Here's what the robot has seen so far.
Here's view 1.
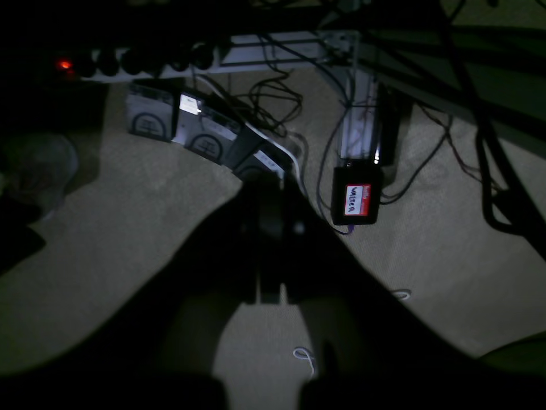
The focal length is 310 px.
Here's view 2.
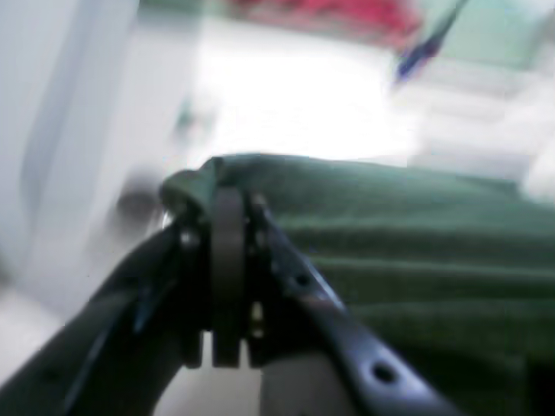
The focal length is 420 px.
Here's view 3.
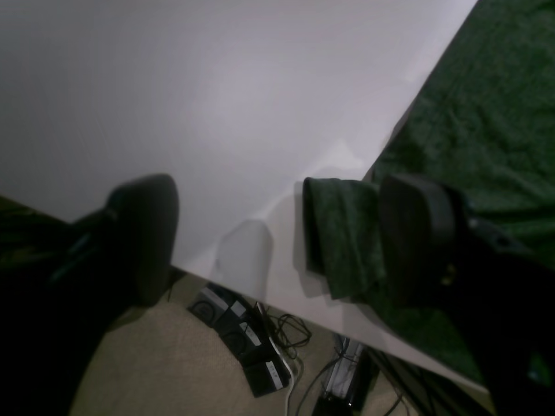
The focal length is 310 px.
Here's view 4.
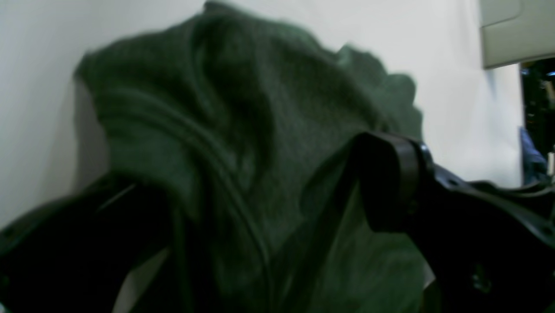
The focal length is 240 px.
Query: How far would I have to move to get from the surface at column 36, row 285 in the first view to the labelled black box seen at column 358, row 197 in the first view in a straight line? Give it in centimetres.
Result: 95.5
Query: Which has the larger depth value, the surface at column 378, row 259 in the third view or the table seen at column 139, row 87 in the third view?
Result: table seen at column 139, row 87 in the third view
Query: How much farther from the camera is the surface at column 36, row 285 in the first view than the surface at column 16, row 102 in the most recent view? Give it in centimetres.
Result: 82.3
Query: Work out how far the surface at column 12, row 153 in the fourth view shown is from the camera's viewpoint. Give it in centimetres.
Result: 7.5
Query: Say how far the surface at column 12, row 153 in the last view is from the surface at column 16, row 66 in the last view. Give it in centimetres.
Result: 2.9
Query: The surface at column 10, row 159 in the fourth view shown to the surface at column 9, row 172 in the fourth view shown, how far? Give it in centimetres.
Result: 0.4
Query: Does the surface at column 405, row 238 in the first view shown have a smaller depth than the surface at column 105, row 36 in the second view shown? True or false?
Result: False
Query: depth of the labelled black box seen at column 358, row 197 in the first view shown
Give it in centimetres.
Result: 62.8
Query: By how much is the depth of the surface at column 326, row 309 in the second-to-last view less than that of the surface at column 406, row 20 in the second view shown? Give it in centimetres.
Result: 62.0
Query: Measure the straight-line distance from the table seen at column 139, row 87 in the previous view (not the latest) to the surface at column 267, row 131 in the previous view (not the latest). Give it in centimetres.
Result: 9.0
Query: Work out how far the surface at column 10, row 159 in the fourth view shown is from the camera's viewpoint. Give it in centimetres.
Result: 7.4
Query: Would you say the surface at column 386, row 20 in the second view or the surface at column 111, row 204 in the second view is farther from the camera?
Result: surface at column 386, row 20 in the second view
